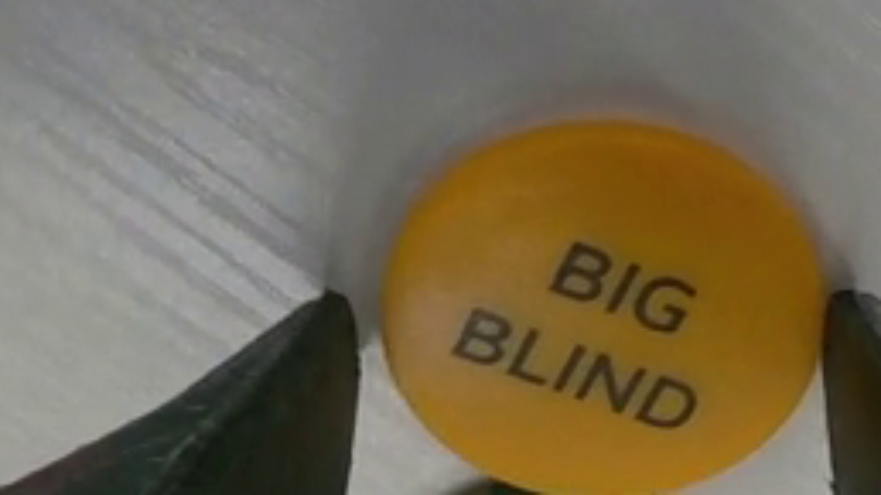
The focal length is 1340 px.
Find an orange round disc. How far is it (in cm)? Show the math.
Location: (599, 288)
Edges: (384, 310), (821, 310)
Span in pixels = 821 - 384 = 437 px
Real span ≈ 4.6 cm
Depth = focal length * real span / span in pixels = 1340 * 4.6 / 437 = 14.1 cm
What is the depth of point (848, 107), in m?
0.137
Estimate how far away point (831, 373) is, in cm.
14.2
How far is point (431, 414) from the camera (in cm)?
14.3
